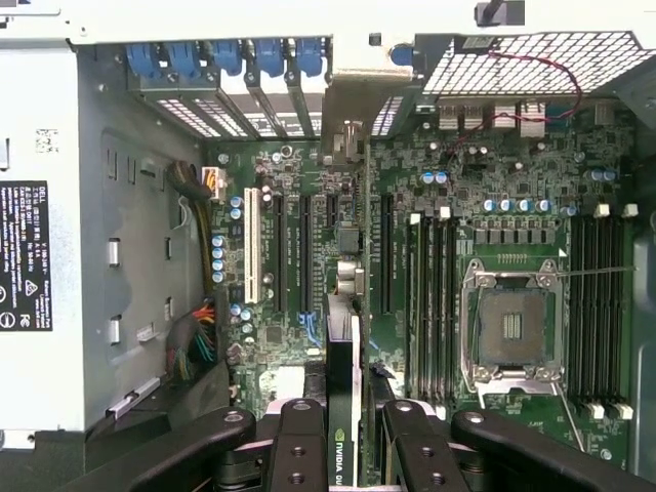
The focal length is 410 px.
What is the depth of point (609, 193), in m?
0.30
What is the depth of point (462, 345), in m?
0.31
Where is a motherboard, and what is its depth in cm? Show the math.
Position in the image: (495, 241)
Opposite edges: (228, 296), (629, 287)
Apparent size = sqrt((629 - 228)^2 + (296 - 287)^2) = 401 px
Actual size ≈ 30.7 cm
Distance from the camera = focal length * actual size / apparent size = 410 * 30.7 / 401 = 31.4 cm
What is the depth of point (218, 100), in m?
0.22
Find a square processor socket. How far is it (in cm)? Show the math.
Position in the image: (510, 315)
Opposite edges: (512, 289), (512, 365)
Apparent size = 365 - 289 = 76 px
Actual size ≈ 5.8 cm
Distance from the camera = focal length * actual size / apparent size = 410 * 5.8 / 76 = 31.3 cm
